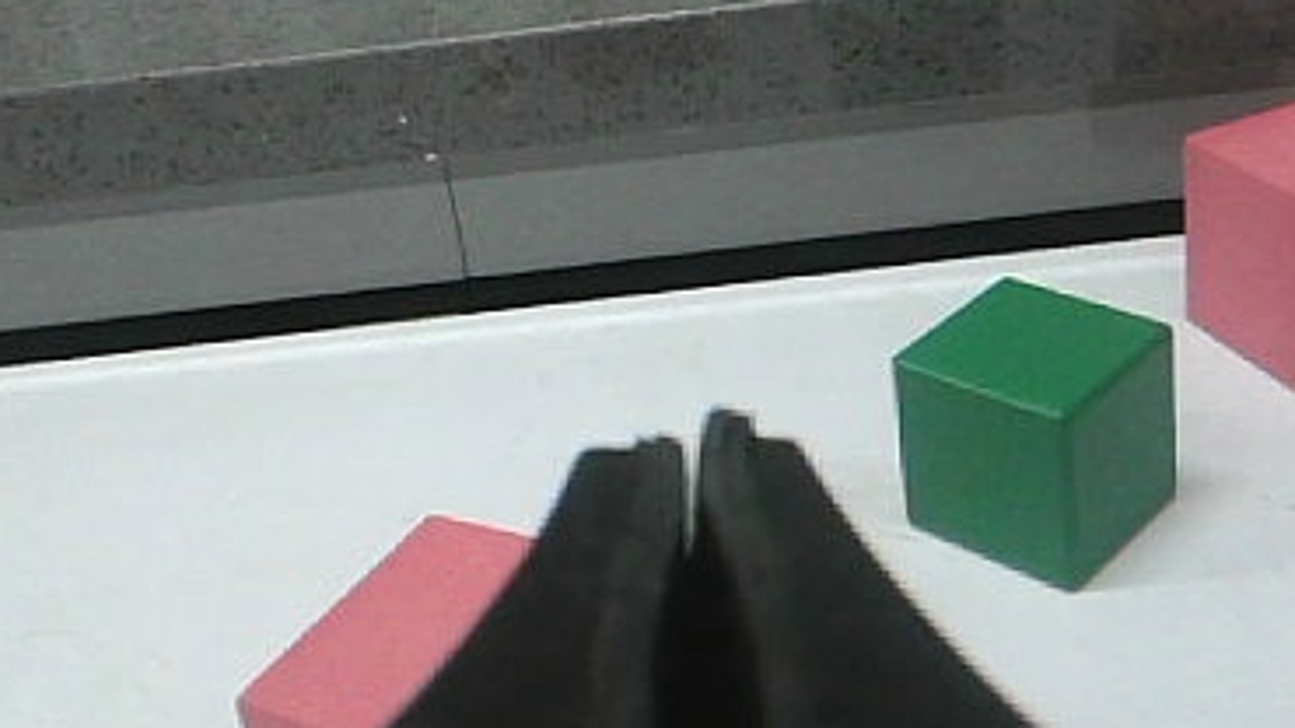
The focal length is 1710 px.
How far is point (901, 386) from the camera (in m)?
0.416
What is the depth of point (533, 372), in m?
0.532
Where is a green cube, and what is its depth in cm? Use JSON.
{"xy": [1037, 393], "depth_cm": 39.3}
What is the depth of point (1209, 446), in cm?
45.0
